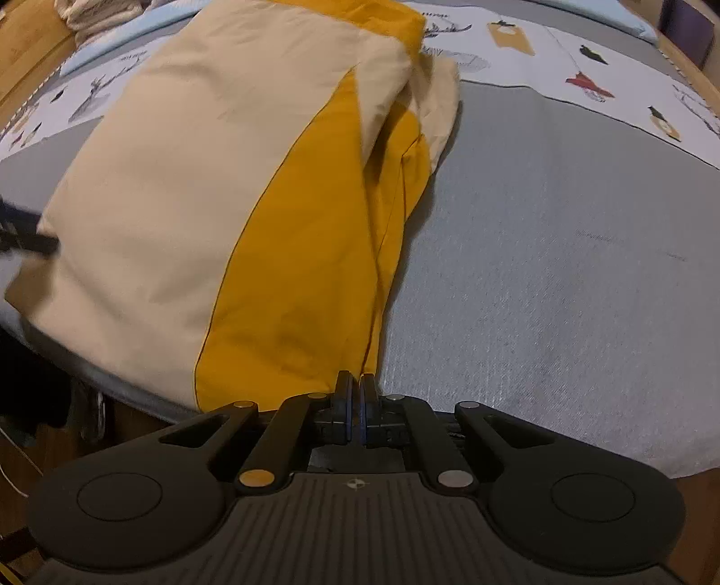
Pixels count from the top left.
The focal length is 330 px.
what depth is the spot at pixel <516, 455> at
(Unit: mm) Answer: 61 millimetres
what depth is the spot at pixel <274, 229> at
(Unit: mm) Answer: 169 millimetres
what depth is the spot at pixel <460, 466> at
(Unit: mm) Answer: 61 millimetres
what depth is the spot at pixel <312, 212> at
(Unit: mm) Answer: 171 millimetres
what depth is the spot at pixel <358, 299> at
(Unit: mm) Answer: 170 millimetres
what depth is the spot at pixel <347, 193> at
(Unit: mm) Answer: 174 millimetres
